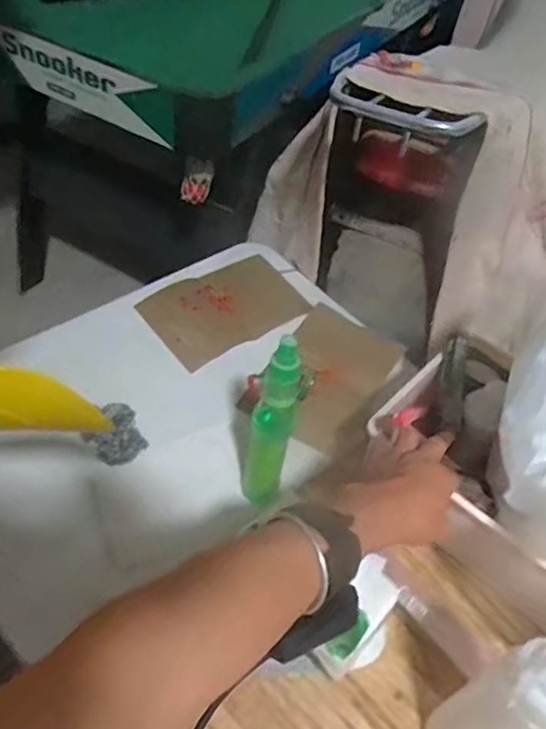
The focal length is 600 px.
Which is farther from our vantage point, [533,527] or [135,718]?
[533,527]

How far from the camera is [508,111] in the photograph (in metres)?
0.667

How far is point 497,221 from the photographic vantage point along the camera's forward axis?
78.5 centimetres

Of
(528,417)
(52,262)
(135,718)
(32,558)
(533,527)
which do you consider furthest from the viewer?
(52,262)

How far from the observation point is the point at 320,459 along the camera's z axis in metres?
0.722

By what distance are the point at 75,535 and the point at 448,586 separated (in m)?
0.399

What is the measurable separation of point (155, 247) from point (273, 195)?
74.2 centimetres

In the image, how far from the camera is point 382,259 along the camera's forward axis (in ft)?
2.888

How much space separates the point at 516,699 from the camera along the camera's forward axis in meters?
0.394

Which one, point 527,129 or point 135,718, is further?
point 527,129

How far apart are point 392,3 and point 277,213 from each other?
2.208 feet

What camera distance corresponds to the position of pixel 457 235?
767 millimetres

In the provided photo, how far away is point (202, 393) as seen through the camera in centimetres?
75.4

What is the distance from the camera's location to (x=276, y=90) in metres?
0.985

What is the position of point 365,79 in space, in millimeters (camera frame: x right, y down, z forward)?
(106, -328, 675)

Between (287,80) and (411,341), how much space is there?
1.609 ft

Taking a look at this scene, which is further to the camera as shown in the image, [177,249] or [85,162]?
[177,249]

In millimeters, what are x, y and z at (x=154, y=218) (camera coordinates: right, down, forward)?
(-313, -386, 1559)

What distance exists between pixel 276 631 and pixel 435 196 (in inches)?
23.84

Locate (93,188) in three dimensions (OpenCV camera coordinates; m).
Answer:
(-0.438, -0.429, 1.429)

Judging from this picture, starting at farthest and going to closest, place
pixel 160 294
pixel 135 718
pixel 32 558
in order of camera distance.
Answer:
pixel 160 294 → pixel 32 558 → pixel 135 718

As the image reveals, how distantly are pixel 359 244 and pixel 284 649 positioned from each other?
0.624 metres

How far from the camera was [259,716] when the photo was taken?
527mm
